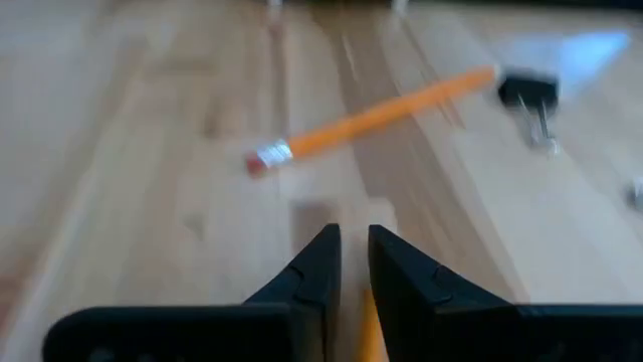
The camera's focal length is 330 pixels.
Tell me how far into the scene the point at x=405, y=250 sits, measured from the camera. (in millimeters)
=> About 84mm.
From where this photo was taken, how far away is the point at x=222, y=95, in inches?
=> About 7.3in.
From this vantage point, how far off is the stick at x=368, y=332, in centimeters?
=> About 10.8cm.
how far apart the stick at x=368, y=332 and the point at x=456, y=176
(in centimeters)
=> About 8.9cm.
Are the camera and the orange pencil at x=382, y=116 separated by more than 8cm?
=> Yes.
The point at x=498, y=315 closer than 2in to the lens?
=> Yes.
